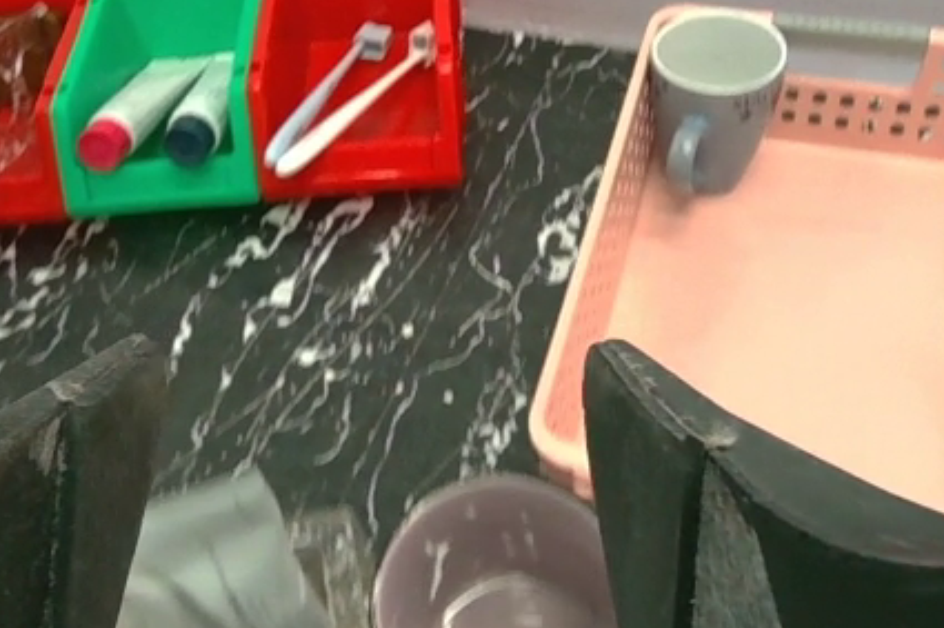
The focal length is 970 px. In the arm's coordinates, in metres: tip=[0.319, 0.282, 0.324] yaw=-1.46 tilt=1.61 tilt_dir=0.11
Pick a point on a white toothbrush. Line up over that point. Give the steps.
White toothbrush: at (309, 149)
Spot straight below the gripper: below the picture
Gap right in the picture ≈ -0.093 m
Gap up in the picture ≈ 0.322 m
Picture right, in the arm's axes = (cos(yaw), sin(yaw)) = (cos(-1.46), sin(-1.46)) = (0.111, -0.994)
Picture up, in the arm's axes = (-sin(yaw), cos(yaw)) = (0.994, 0.111)
Move = gap right × picture right + gap up × picture up = -0.093 × (0.111, -0.994) + 0.322 × (0.994, 0.111) = (0.310, 0.128) m
Target = tip + move = (0.319, 0.282) + (0.310, 0.128) = (0.629, 0.410) m
Distance to move = √(0.310² + 0.128²) = 0.335 m
Lined up before the move (within 0.02 m)? 0.335 ≥ 0.02, so no
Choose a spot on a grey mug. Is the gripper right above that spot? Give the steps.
Grey mug: at (720, 49)
Spot straight below the gripper: below the picture
Gap right in the picture ≈ 0.138 m
Gap up in the picture ≈ 0.335 m
Picture right, in the arm's axes = (cos(yaw), sin(yaw)) = (cos(-1.46), sin(-1.46)) = (0.111, -0.994)
Picture up, in the arm's axes = (-sin(yaw), cos(yaw)) = (0.994, 0.111)
Move = gap right × picture right + gap up × picture up = 0.138 × (0.111, -0.994) + 0.335 × (0.994, 0.111) = (0.348, -0.100) m
Target = tip + move = (0.319, 0.282) + (0.348, -0.100) = (0.667, 0.182) m
Distance to move = √(0.348² + (-0.100)²) = 0.362 m
Lined up (within 0.02 m)? 0.362 ≥ 0.02, so no
